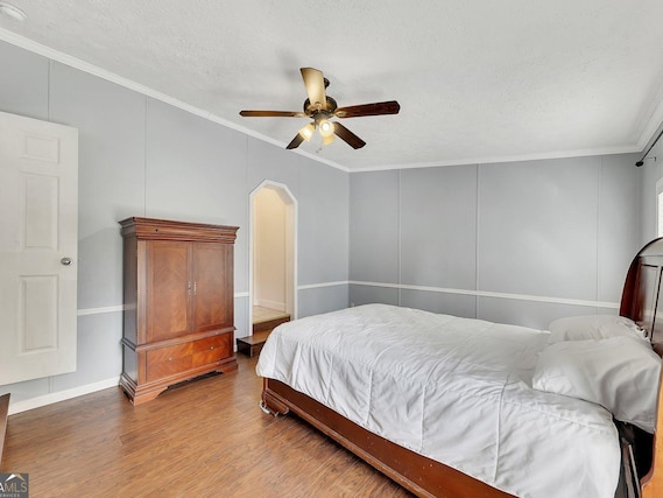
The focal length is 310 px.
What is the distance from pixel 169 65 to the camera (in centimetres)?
257

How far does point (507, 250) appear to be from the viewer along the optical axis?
4484 mm

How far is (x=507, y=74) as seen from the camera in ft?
8.35

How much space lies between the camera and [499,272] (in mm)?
4534

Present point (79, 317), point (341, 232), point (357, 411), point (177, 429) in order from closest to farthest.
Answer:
point (357, 411)
point (177, 429)
point (79, 317)
point (341, 232)

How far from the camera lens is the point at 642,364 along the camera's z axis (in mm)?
1154

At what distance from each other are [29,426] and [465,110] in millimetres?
4581

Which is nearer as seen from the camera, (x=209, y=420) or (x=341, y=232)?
(x=209, y=420)

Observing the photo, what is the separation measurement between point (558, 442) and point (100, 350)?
3309 mm

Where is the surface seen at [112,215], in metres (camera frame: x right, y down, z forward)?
(-2.00, -0.31, 2.79)

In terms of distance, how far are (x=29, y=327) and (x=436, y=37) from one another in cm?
362

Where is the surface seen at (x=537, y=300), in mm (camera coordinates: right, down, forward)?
(2856, 710, 4313)

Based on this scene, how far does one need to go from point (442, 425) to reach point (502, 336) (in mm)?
1084

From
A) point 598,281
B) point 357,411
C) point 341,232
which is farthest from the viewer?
point 341,232

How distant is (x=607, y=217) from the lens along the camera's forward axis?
13.1 ft

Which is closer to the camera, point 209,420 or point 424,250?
point 209,420

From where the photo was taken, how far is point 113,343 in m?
2.79

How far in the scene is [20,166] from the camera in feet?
7.34

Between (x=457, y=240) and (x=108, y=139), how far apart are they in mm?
4552

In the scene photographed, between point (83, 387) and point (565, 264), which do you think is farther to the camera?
point (565, 264)

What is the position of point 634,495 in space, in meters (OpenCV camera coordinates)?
(0.99, 0.80, 1.02)

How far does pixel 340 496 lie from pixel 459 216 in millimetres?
4117

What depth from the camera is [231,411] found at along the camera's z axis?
8.19 ft
